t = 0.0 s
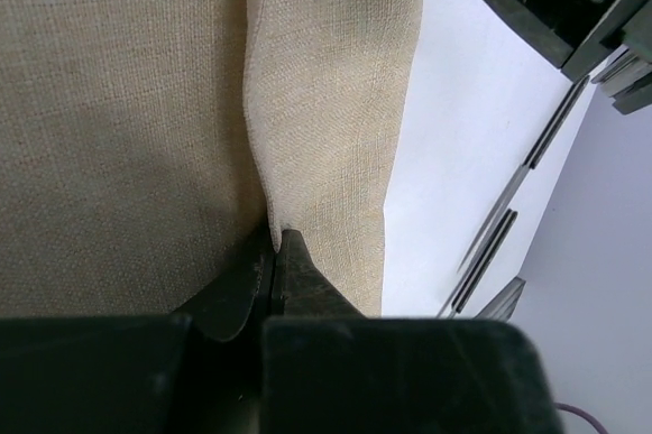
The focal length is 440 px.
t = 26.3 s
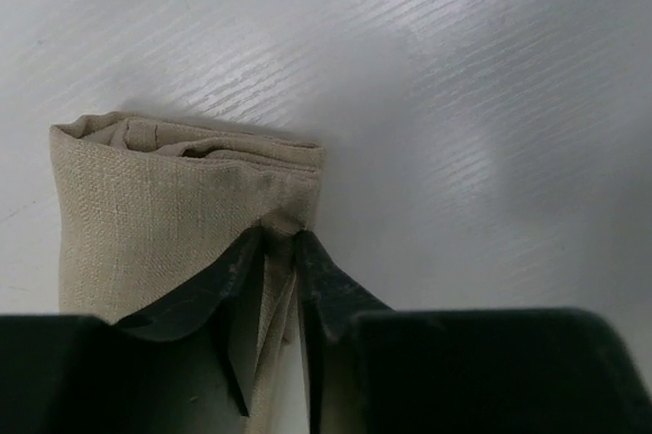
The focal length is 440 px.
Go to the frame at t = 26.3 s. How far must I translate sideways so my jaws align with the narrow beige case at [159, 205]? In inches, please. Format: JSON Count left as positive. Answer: {"left_in": 1.5}
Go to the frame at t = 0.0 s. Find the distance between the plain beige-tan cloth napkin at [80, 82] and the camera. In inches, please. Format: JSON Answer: {"estimate_in": 3.5}
